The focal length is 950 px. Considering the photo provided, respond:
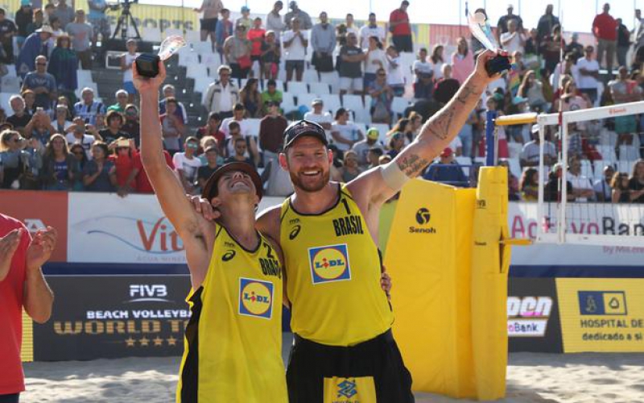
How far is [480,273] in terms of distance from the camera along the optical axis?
24.2 feet

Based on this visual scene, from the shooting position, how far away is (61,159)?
419 inches

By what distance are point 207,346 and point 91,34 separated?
1212 cm

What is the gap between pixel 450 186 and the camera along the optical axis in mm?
7559

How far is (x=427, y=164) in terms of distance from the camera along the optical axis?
4.21 m

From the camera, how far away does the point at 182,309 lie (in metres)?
9.23

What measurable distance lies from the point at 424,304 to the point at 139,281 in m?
3.01

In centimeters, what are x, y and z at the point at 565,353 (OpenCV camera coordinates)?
(244, 152, 956)

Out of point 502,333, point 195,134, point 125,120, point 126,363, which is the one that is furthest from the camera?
point 195,134

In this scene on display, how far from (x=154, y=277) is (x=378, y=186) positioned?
17.5 feet

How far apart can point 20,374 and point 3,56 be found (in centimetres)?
1086

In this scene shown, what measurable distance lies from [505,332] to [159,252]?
4.81m

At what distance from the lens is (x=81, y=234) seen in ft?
34.7

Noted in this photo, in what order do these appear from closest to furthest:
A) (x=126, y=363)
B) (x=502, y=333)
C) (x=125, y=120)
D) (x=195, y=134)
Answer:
1. (x=502, y=333)
2. (x=126, y=363)
3. (x=125, y=120)
4. (x=195, y=134)

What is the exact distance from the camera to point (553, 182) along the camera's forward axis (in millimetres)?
10945

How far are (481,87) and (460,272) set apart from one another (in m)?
3.63

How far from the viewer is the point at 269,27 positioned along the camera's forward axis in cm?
1587

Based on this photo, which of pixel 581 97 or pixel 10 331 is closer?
pixel 10 331

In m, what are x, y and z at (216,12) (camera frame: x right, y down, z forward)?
(-1.74, -3.12, 15.77)

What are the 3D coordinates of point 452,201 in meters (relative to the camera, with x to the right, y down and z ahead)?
(1.02, 0.00, 7.51)

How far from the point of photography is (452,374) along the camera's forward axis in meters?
7.48

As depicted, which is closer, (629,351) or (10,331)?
(10,331)

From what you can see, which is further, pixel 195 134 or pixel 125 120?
pixel 195 134
